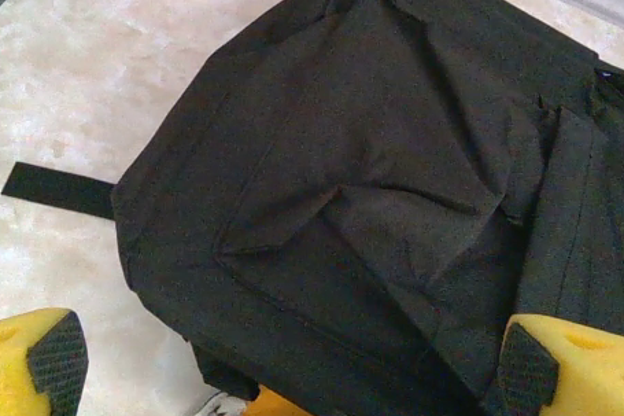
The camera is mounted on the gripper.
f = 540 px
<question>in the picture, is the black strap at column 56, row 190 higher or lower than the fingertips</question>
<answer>Higher.</answer>
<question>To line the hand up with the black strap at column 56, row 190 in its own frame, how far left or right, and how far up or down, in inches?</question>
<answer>Left: 6.4 in, down: 4.7 in.</answer>
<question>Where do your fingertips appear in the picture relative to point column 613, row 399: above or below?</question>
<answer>Above.</answer>
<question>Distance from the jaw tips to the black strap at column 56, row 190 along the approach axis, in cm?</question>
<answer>24.7 cm.</answer>
